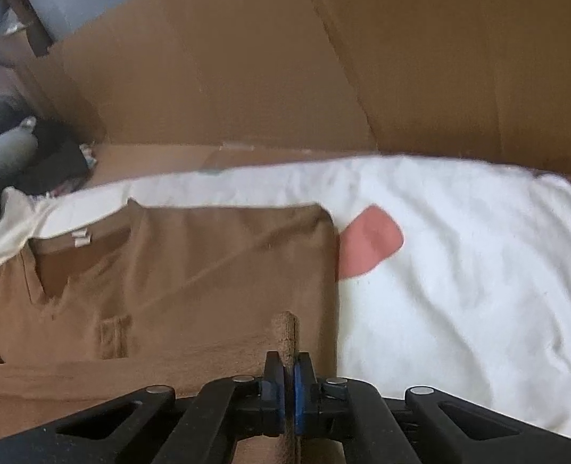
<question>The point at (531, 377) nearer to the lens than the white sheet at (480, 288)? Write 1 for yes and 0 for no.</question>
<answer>1</answer>
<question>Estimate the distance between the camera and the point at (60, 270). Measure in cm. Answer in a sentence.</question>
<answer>From where the picture was taken, the point at (60, 270) is about 38.4 centimetres away.</answer>
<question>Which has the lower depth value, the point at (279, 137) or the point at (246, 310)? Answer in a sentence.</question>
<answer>Of the point at (279, 137) and the point at (246, 310), nearest the camera position is the point at (246, 310).</answer>
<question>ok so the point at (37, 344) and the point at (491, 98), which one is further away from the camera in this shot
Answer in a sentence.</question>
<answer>Depth comparison of the point at (37, 344) and the point at (491, 98): the farther is the point at (37, 344).</answer>
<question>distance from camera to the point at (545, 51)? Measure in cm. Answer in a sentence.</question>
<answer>The distance between the lens and the point at (545, 51) is 19.7 centimetres.</answer>
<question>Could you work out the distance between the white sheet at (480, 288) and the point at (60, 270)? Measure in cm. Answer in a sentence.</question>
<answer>Measured in 3D, the distance from the white sheet at (480, 288) to the point at (60, 270) is 40.2 centimetres.</answer>
